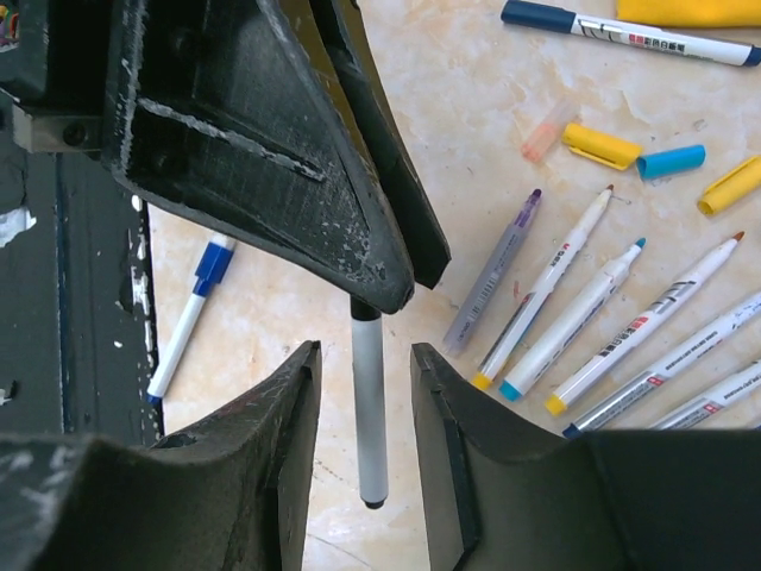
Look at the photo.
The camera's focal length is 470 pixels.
[INFO] distance from camera to the white pen located at (369, 405): 143 millimetres
